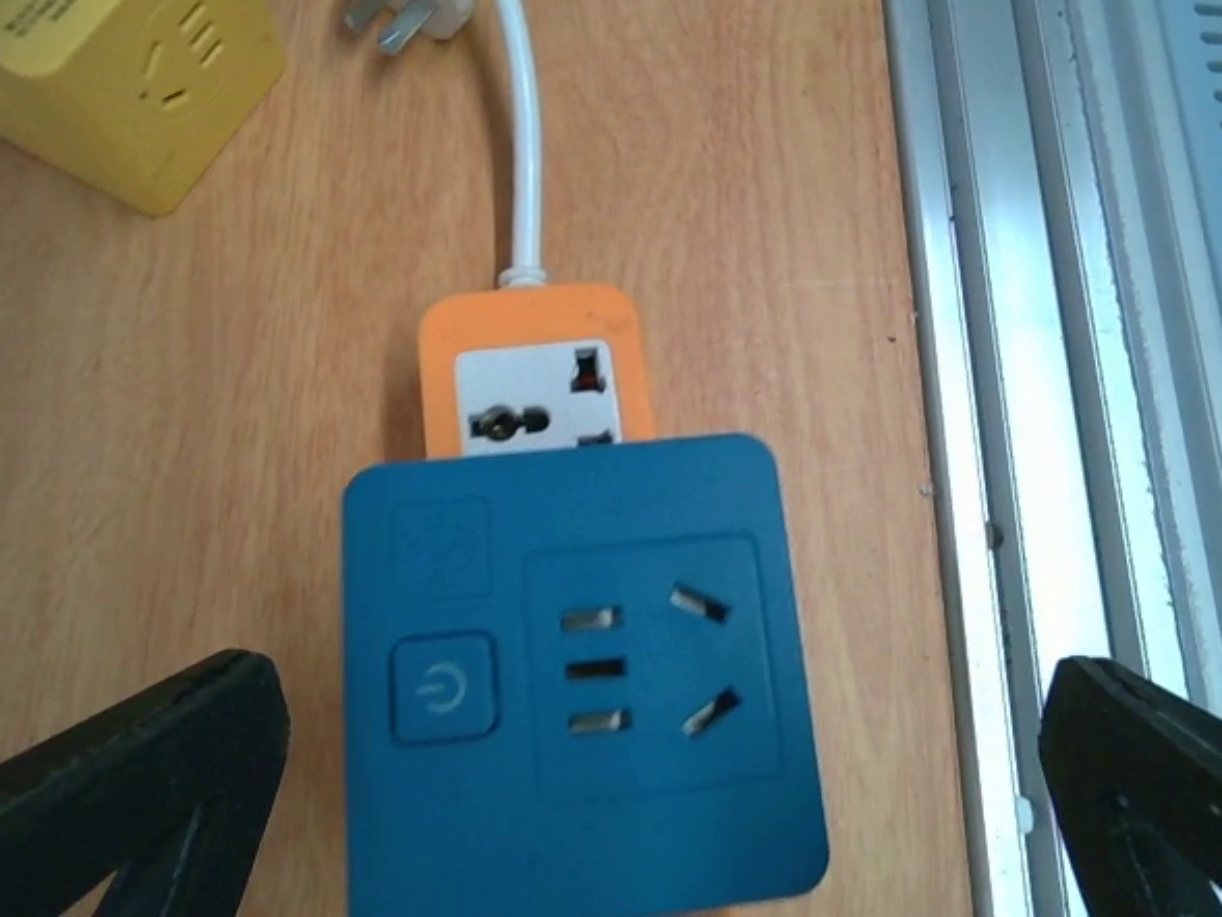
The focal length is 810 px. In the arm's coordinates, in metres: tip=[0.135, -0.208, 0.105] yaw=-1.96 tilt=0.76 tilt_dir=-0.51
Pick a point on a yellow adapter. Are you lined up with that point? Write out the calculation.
Yellow adapter: at (140, 50)
Going straight down, the gripper lands at: (656, 697)
Gap right in the picture ≈ -0.108 m
Gap up in the picture ≈ 0.126 m
Picture right, in the arm's axes = (cos(yaw), sin(yaw)) = (cos(-1.96), sin(-1.96)) = (-0.379, -0.925)
Picture up, in the arm's axes = (-sin(yaw), cos(yaw)) = (0.925, -0.379)
Move = gap right × picture right + gap up × picture up = -0.108 × (-0.379, -0.925) + 0.126 × (0.925, -0.379) = (0.157, 0.052) m
Goal = tip + move = (0.135, -0.208) + (0.157, 0.052) = (0.292, -0.156) m
Length of the move = √(0.157² + 0.052²) = 0.165 m
Lined up (within 0.02 m)? 0.165 ≥ 0.02, so no
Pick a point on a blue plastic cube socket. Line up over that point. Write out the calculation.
Blue plastic cube socket: at (577, 714)
Going straight down, the gripper lands at: (656, 697)
Gap right in the picture ≈ -0.010 m
Gap up in the picture ≈ -0.002 m
Picture right, in the arm's axes = (cos(yaw), sin(yaw)) = (cos(-1.96), sin(-1.96)) = (-0.379, -0.925)
Picture up, in the arm's axes = (-sin(yaw), cos(yaw)) = (0.925, -0.379)
Move = gap right × picture right + gap up × picture up = -0.010 × (-0.379, -0.925) + (-0.002) × (0.925, -0.379) = (0.002, 0.010) m
Goal = tip + move = (0.135, -0.208) + (0.002, 0.010) = (0.137, -0.198) m
Length of the move = √(0.002² + 0.010²) = 0.010 m
Lined up to begin with (within 0.02 m)? 0.010 < 0.02, so yes
